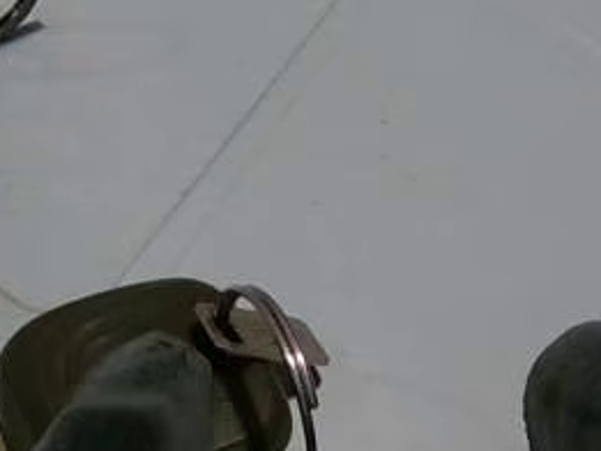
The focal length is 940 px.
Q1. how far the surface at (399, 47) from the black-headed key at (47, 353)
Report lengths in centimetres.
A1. About 8.6 centimetres

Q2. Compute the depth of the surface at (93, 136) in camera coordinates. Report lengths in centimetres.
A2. About 14.2 centimetres

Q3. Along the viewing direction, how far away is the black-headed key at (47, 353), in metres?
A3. About 0.109 metres

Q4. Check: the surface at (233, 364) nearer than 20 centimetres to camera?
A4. Yes

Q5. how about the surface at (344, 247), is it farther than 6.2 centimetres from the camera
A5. Yes

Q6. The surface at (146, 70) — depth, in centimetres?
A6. About 15.2 centimetres

